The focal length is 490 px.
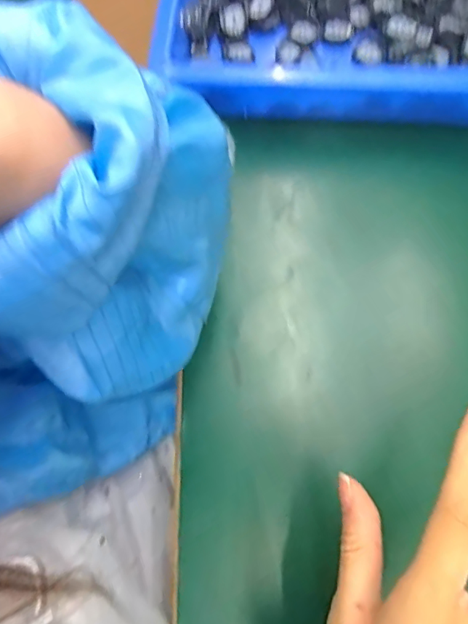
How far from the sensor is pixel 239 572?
14.24 inches

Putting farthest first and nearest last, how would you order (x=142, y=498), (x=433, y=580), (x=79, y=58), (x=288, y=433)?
(x=142, y=498) → (x=288, y=433) → (x=433, y=580) → (x=79, y=58)

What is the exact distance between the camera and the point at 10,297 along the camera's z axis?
0.122m

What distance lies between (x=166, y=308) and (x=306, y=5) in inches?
13.34

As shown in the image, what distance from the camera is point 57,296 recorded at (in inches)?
5.11

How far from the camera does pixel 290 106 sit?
38.1cm

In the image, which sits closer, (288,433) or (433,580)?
(433,580)

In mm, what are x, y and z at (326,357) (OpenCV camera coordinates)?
(68, 27, 378)

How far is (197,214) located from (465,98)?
250 millimetres

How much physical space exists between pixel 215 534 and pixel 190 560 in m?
0.021

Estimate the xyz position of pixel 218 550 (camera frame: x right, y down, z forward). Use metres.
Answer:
(-0.011, 0.149, 0.366)

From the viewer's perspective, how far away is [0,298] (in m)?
0.121

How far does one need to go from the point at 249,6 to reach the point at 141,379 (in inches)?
13.99

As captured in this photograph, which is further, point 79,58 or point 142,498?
point 142,498

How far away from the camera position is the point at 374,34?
395 mm

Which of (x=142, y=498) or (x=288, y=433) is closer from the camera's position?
(x=288, y=433)

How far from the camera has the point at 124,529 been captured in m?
0.375

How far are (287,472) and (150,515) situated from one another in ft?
0.382

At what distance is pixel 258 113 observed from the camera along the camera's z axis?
1.289ft

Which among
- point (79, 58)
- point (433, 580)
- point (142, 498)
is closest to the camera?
point (79, 58)

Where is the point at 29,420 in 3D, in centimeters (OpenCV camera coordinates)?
(-9.5, 4.5, 24.3)

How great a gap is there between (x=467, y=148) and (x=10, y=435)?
374 millimetres

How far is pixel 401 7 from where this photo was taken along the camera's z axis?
1.259ft
